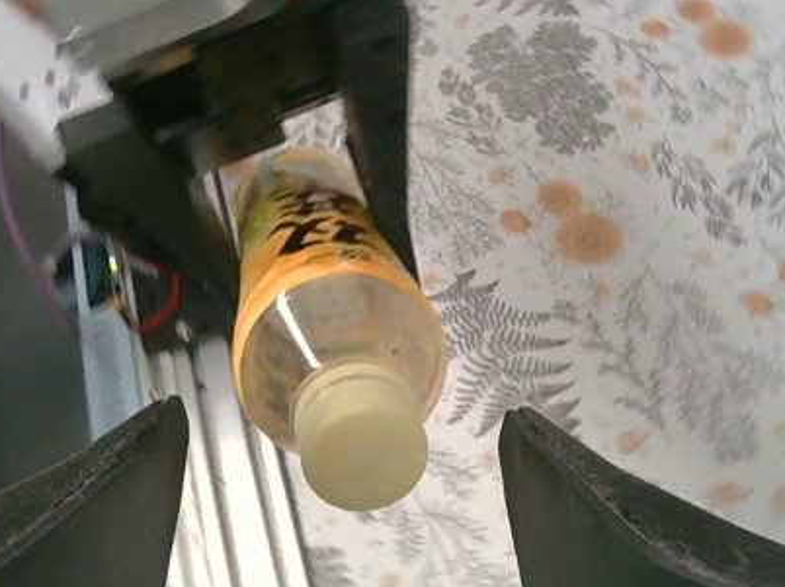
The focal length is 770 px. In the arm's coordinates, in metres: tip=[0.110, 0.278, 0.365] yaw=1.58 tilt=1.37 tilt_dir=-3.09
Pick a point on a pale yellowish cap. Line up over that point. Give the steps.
Pale yellowish cap: pixel (360, 437)
Spot straight below the gripper: (366, 466)
Gap right in the picture ≈ -0.001 m
Gap up in the picture ≈ 0.006 m
Picture right, in the arm's axes = (cos(yaw), sin(yaw)) = (cos(1.58), sin(1.58)) = (-0.009, 1.000)
Picture up, in the arm's axes = (-sin(yaw), cos(yaw)) = (-1.000, -0.009)
Move = gap right · picture right + gap up · picture up = -0.001 · (-0.009, 1.000) + 0.006 · (-1.000, -0.009) = (-0.006, -0.001) m
Goal = tip + move = (0.110, 0.278) + (-0.006, -0.001) = (0.104, 0.277) m
Distance to move = √((-0.006)² + (-0.001)²) = 0.006 m
Lined up before the move (within 0.02 m)? 0.006 < 0.02, so yes
